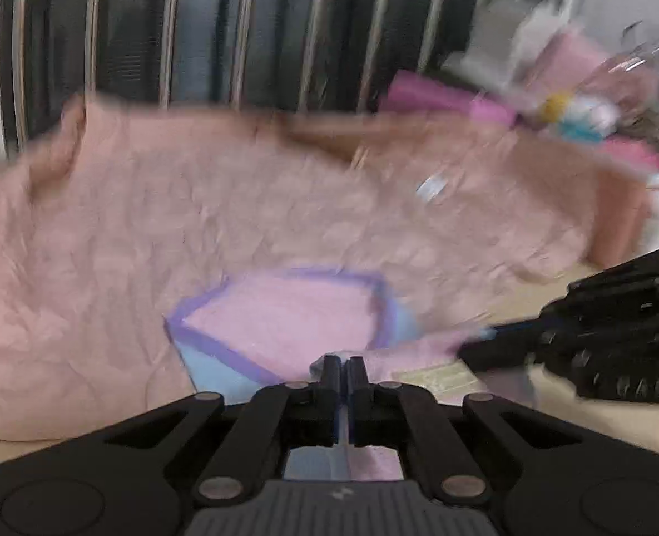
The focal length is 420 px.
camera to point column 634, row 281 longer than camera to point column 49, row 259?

nope

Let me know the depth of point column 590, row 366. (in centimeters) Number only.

17.0

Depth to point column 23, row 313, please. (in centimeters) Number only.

26.0

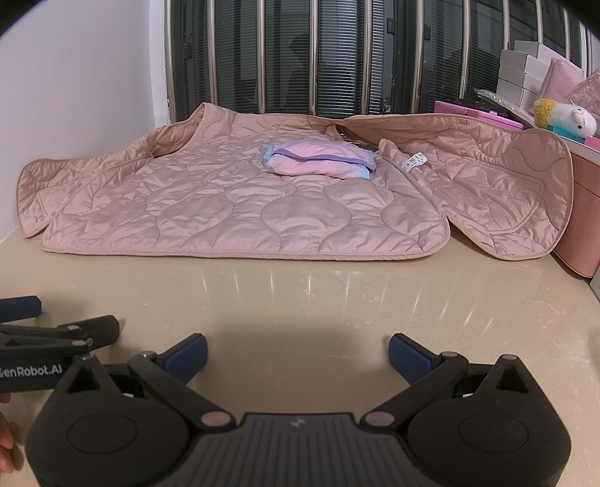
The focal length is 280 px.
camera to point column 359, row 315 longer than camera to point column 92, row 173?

nope

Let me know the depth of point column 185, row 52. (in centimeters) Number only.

56.8

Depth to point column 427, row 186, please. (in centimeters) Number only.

30.8

